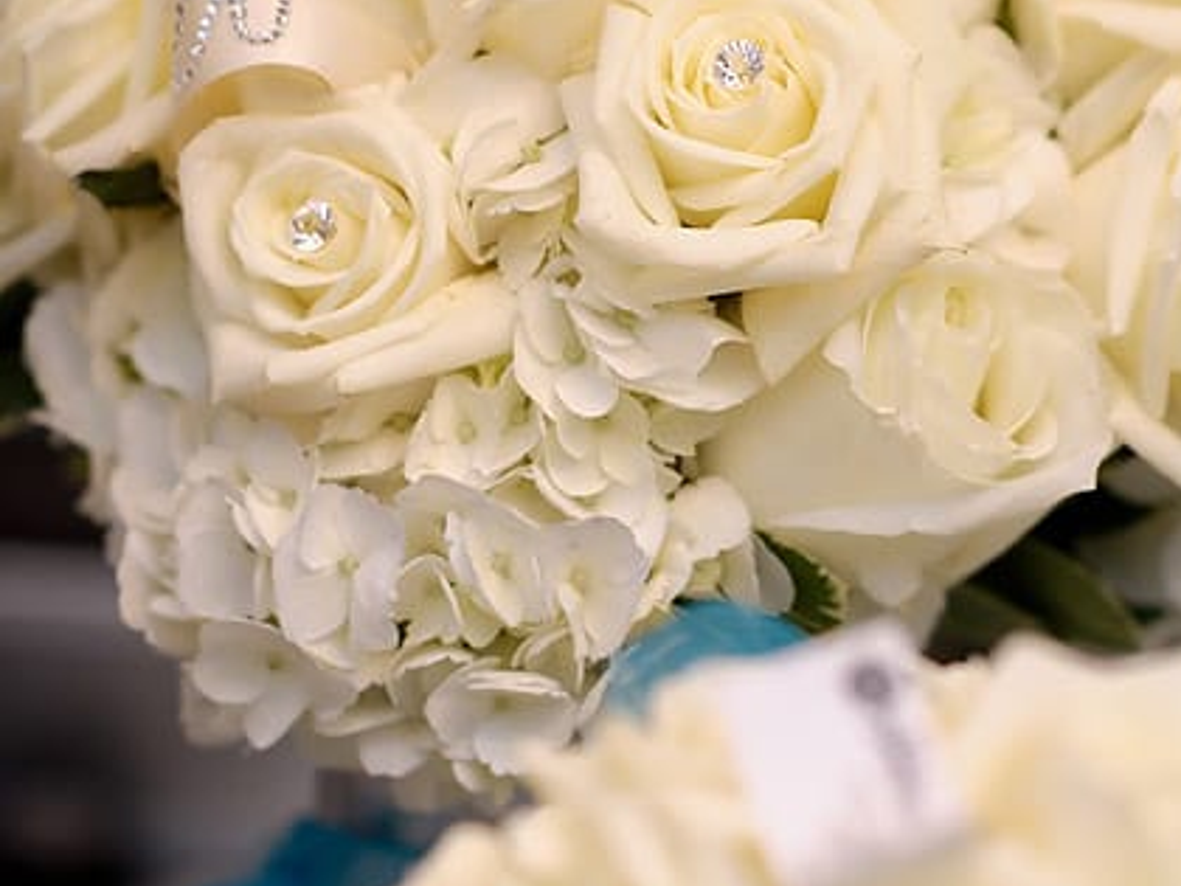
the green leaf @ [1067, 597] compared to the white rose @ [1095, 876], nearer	white rose
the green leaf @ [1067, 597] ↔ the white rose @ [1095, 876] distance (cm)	20.9
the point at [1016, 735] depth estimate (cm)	48.8
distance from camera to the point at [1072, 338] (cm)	61.8
